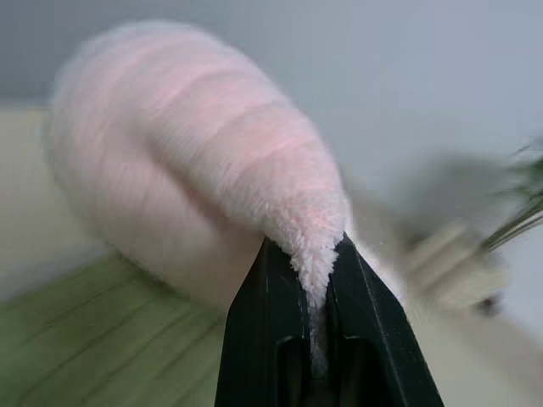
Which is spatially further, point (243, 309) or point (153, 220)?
point (153, 220)

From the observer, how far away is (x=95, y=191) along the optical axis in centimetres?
10.1

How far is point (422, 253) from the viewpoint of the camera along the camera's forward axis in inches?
16.96

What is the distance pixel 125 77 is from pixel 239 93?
3.4 cm

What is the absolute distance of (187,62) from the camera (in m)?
0.097

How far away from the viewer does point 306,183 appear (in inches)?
2.93

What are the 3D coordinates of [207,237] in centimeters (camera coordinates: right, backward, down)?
(-1.8, -9.2, 0.9)

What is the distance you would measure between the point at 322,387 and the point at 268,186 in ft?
0.137

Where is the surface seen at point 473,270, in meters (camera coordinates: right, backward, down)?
(0.249, -0.409, 0.083)

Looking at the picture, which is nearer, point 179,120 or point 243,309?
point 243,309

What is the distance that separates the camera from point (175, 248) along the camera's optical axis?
0.322 ft

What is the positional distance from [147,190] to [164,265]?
0.025 m

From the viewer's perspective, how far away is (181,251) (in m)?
0.098

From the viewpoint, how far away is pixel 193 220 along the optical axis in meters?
0.091

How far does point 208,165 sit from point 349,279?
4.2 centimetres

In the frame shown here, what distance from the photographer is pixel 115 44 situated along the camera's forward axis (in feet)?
0.336

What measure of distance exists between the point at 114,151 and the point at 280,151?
49 mm

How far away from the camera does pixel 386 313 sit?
63 millimetres

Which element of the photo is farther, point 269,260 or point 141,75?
point 141,75

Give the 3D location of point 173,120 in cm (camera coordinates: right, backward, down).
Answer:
(-2.6, -8.7, -2.2)

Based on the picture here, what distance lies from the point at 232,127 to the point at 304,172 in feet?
0.073
